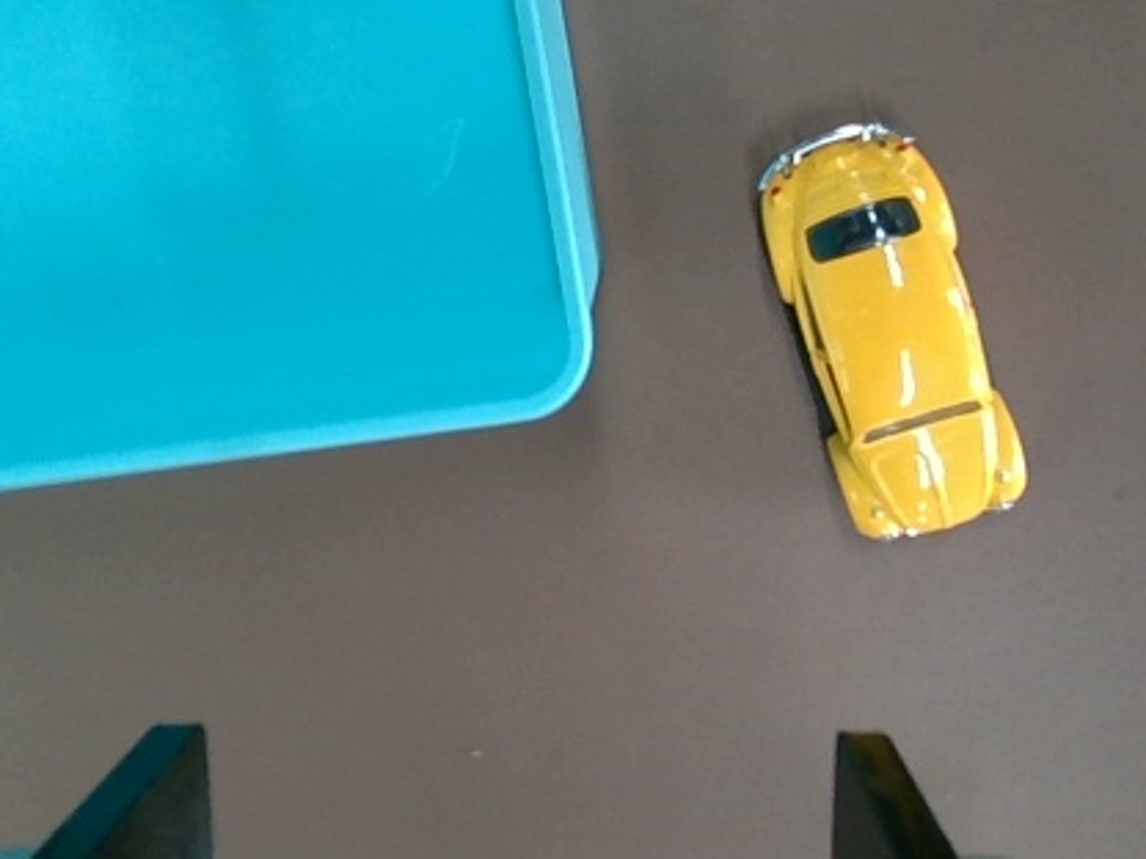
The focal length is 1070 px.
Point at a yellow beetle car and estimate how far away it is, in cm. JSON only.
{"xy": [855, 210], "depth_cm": 27.2}
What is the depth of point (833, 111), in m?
0.284
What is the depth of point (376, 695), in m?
0.334
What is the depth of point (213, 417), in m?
0.226
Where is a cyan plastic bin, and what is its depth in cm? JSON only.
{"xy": [150, 141], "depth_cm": 30.2}
